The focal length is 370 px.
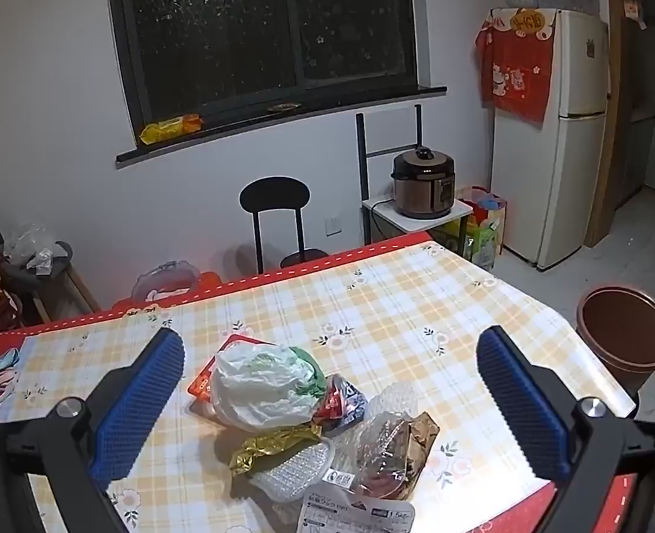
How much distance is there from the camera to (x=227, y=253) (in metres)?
1.615

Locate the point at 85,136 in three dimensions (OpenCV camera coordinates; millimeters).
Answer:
(-933, -469, 1114)

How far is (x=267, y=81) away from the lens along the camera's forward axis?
1.441 m

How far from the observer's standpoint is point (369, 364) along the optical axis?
1.919 ft

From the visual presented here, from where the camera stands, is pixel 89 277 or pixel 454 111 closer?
pixel 89 277

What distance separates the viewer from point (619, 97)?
1.360 meters

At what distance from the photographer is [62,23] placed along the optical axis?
85.5cm

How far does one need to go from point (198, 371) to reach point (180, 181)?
3.271ft

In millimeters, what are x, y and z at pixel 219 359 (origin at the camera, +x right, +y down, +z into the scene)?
(-115, 101, 373)

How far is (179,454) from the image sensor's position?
463mm

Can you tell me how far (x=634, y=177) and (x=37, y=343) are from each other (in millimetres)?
3715

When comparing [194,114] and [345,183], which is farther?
[345,183]

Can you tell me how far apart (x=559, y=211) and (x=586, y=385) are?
4.872 ft

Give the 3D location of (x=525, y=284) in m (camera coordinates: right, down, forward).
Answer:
(1.046, 0.118, 1.750)

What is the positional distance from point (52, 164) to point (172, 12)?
776 mm

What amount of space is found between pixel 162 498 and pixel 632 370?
80.1cm

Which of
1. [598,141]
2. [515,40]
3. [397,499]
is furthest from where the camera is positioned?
[598,141]

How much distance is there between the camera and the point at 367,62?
1.615 meters

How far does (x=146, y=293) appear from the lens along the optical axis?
55.77 inches

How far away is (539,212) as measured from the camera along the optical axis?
5.503 ft

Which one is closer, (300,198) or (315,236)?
(300,198)

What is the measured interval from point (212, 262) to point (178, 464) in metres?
1.230

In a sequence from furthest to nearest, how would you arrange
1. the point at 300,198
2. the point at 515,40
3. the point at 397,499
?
the point at 515,40 > the point at 300,198 > the point at 397,499
